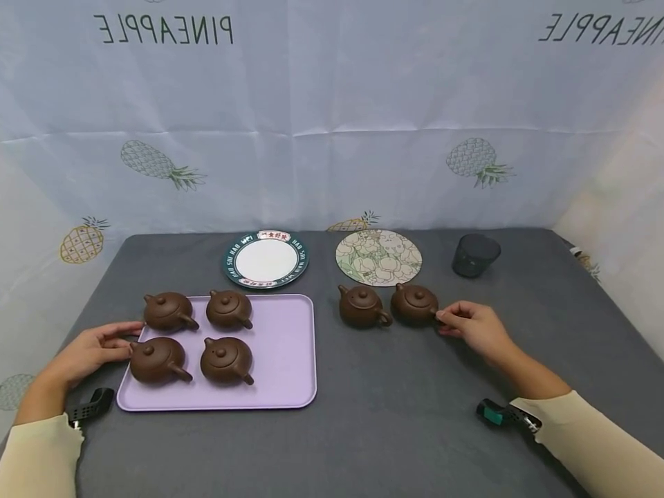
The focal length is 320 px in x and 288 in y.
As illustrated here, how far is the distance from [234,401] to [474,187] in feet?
2.106

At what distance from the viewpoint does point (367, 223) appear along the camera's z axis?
75.8cm

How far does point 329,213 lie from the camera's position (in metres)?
0.726

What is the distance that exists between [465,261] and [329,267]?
26.5 centimetres

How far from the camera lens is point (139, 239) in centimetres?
71.8

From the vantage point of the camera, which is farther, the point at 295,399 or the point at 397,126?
the point at 397,126

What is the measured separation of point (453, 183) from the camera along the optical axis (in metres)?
0.692

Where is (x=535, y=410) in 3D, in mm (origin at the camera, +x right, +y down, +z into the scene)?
(255, 226, 426)

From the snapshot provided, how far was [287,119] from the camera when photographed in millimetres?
524

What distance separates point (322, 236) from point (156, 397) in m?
0.472

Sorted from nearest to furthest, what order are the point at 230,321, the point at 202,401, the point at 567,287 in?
1. the point at 202,401
2. the point at 230,321
3. the point at 567,287

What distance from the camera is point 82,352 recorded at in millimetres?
445

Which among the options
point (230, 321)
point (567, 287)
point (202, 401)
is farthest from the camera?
point (567, 287)

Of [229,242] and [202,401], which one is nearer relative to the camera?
[202,401]

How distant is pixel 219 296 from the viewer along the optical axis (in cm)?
53.5

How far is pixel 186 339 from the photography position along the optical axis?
1.781ft

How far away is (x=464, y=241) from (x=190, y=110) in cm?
55.7

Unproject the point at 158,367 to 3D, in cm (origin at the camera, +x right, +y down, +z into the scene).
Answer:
(-25.8, 19.7, 45.1)

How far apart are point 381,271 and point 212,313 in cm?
34.4

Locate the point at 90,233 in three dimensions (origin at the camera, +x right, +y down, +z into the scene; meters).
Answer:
(-0.551, -0.038, 0.678)

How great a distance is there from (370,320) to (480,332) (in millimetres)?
166

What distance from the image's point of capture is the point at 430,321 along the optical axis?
1.868 ft

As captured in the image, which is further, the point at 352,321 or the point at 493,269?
the point at 493,269
